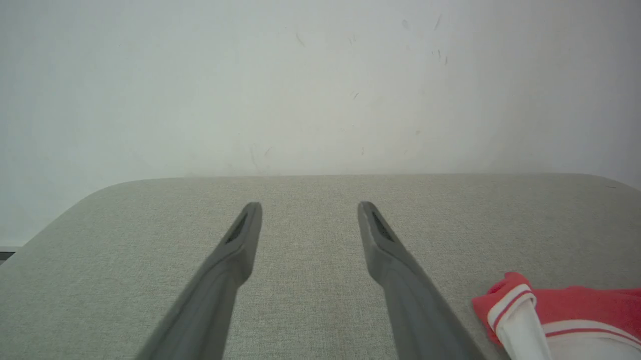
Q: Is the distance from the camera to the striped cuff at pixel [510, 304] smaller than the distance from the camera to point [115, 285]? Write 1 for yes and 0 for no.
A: 1
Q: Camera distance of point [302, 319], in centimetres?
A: It's 21.3 centimetres away.
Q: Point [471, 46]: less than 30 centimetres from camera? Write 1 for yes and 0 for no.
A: 0
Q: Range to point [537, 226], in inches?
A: That's 12.2 inches.
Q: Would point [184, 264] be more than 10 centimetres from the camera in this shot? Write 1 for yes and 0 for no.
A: 1
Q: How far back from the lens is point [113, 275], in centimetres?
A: Approximately 25.8 centimetres.
